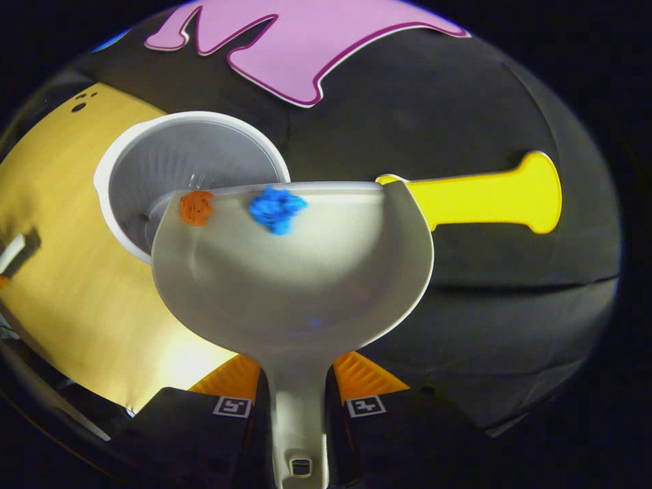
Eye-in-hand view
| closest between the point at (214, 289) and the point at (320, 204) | the point at (214, 289) |
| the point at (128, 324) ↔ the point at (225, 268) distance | 320 mm |
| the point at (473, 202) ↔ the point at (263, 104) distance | 337 mm |
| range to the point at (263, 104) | 252 mm |
